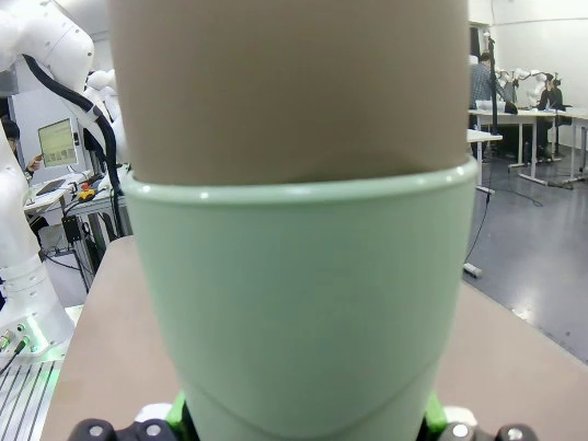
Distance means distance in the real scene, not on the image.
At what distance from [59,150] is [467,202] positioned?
10.941 feet

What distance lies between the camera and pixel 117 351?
1.613 ft

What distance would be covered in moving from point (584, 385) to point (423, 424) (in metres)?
0.373

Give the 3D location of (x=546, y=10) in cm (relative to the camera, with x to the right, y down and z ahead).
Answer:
(315.9, -266.5, 371.1)

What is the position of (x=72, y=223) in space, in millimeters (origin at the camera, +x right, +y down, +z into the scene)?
(-1368, 6, 2183)

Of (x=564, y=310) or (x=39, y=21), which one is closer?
(x=39, y=21)

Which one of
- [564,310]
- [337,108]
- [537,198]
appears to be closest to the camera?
[337,108]

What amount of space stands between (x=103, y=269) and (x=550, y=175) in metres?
4.966

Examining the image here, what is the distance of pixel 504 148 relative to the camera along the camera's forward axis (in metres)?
4.416

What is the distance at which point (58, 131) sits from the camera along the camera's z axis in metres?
2.702

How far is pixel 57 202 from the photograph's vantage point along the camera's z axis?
6.995 feet

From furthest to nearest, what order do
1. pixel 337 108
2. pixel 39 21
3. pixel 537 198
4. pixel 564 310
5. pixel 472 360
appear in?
pixel 537 198 → pixel 564 310 → pixel 39 21 → pixel 472 360 → pixel 337 108

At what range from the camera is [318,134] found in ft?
0.186

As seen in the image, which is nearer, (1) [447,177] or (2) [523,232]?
(1) [447,177]

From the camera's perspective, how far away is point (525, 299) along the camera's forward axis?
1.982 metres

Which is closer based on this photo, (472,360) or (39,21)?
(472,360)

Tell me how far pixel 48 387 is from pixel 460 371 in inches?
28.23

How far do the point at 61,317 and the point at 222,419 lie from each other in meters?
0.859

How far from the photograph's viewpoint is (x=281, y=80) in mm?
54

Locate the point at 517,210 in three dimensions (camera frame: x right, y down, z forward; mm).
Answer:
(2093, -116, 3297)

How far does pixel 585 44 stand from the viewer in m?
3.393

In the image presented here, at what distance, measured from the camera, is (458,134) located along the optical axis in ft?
0.212

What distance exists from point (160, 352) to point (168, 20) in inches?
19.92
